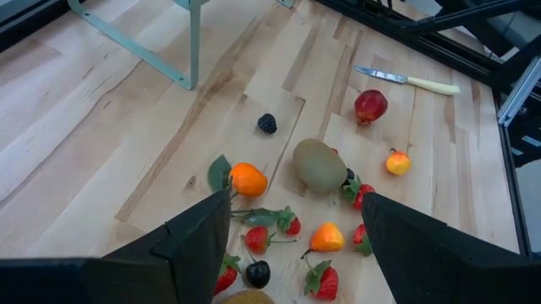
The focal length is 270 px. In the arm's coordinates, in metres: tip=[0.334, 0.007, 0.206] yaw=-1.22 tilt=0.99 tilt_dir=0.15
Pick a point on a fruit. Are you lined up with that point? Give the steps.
Fruit: at (370, 101)
Where the gripper would land if lowered straight down: (228, 282)
Gap right in the picture ≈ 0.181 m
Gap up in the picture ≈ 0.249 m
Picture right, in the arm's axes = (cos(yaw), sin(yaw)) = (cos(-1.22), sin(-1.22)) = (0.344, -0.939)
Picture up, in the arm's axes = (-sin(yaw), cos(yaw)) = (0.939, 0.344)
Move = gap right · picture right + gap up · picture up = 0.181 · (0.344, -0.939) + 0.249 · (0.939, 0.344) = (0.296, -0.084) m
New position = tip + move = (0.334, 0.007) + (0.296, -0.084) = (0.630, -0.077) m
Length of the move = √(0.296² + (-0.084)²) = 0.308 m
Lined up (within 0.02 m)? 0.308 ≥ 0.02, so no
